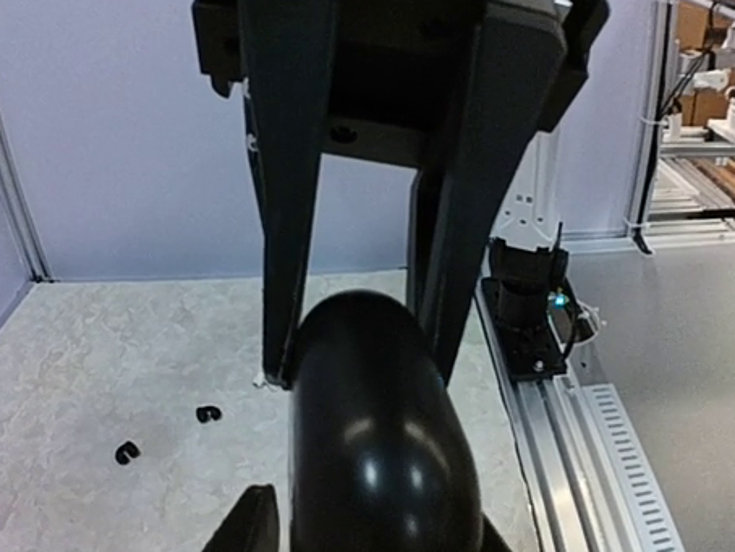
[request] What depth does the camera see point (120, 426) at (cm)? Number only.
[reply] 56.3
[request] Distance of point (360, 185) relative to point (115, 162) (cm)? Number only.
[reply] 37.9
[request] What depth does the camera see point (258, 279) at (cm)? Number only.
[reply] 80.3
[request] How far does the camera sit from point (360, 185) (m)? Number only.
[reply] 0.794
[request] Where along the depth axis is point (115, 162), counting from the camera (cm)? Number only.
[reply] 77.4
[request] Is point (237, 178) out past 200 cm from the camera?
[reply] no
